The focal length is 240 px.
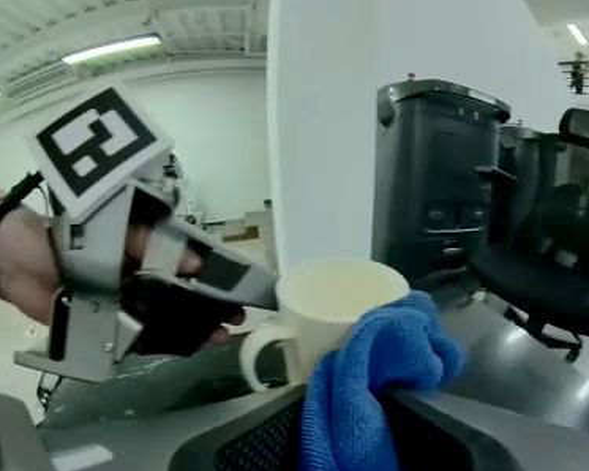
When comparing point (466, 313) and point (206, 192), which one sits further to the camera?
point (206, 192)

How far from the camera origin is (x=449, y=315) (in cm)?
23.1

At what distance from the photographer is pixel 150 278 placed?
0.12 m

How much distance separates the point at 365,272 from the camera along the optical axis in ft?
0.49

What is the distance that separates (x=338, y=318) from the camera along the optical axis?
4.69 inches

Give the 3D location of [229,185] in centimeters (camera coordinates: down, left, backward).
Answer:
(-80.3, 104.7, -393.1)

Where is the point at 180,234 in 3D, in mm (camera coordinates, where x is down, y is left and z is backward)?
(-1, 63, -132)

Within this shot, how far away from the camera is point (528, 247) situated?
731mm

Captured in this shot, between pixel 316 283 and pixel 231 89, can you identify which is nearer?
pixel 316 283

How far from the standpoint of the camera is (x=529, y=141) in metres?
0.89

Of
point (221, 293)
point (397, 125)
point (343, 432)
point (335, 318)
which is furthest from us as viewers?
point (397, 125)

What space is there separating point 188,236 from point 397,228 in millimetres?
852

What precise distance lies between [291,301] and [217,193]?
4055 mm

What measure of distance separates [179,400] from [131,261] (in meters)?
0.12

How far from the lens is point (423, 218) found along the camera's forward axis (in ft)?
2.66

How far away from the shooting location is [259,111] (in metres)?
3.63

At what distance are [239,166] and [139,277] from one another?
13.074 feet

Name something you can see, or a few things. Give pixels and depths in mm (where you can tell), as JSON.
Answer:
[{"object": "cloth", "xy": [362, 416], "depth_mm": 68}, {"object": "mug", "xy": [335, 305]}]
